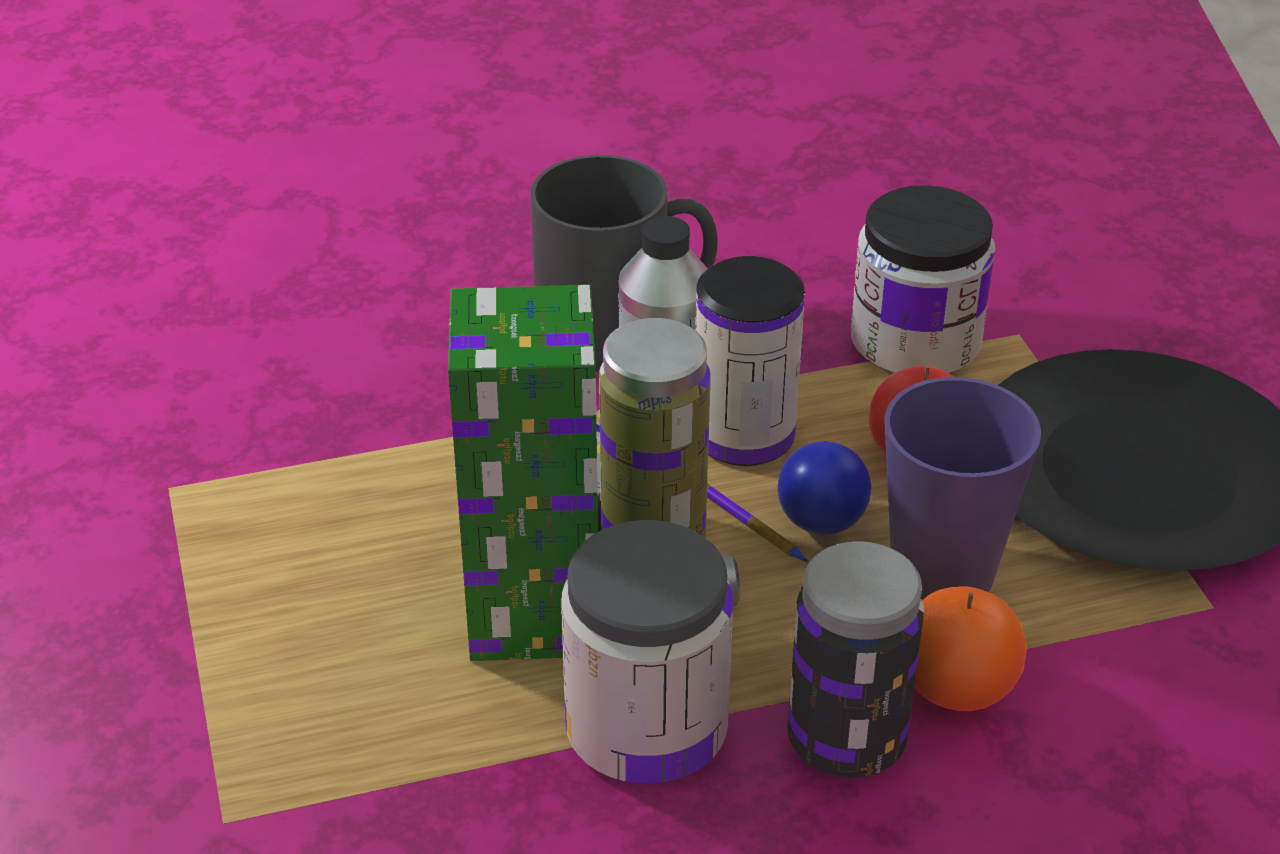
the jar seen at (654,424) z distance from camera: 112 centimeters
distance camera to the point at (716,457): 128 centimeters
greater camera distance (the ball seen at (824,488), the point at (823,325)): The point at (823,325)
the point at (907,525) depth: 115 centimeters
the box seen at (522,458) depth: 105 centimeters
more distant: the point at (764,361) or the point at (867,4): The point at (867,4)
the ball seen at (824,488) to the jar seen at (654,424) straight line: 13 centimeters
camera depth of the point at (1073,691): 113 centimeters
